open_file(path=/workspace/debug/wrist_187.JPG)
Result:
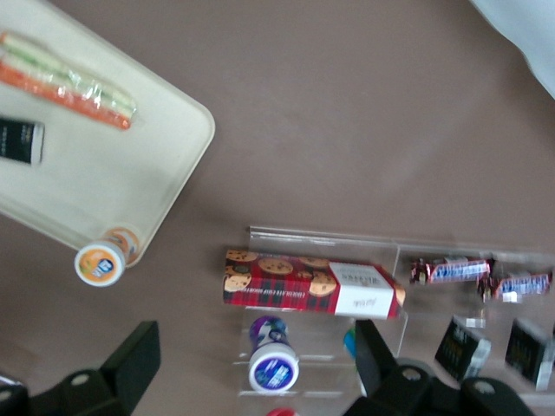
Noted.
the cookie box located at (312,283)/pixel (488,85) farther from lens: pixel (488,85)
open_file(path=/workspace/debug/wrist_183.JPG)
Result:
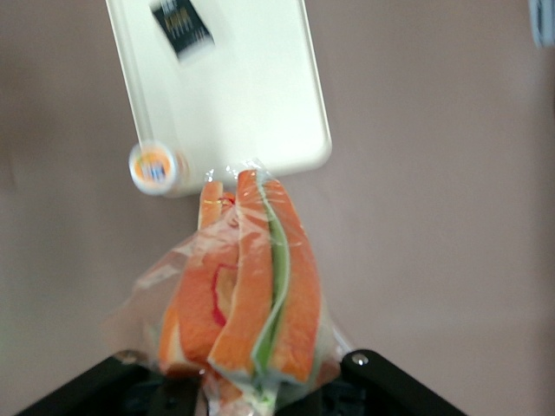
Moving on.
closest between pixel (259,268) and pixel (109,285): pixel (259,268)
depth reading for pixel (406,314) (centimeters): 51.6
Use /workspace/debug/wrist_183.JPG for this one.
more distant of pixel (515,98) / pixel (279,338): pixel (515,98)
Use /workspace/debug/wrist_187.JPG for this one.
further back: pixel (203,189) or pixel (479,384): pixel (203,189)
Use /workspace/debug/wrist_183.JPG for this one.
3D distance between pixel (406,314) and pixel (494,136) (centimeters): 30.2
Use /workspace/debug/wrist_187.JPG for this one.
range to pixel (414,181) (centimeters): 52.4
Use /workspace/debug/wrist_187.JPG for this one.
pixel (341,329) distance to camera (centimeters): 56.3
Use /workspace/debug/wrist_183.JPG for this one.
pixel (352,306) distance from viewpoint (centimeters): 51.0
